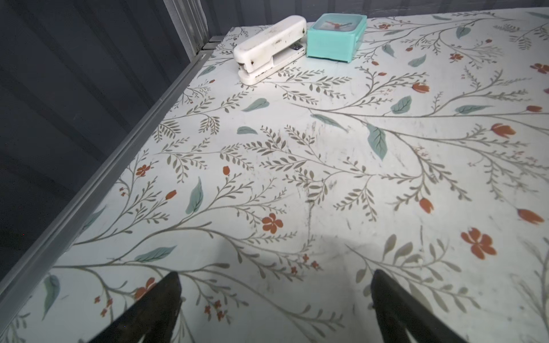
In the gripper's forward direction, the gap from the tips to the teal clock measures 208 mm.
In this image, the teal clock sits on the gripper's right.
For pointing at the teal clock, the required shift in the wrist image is up.
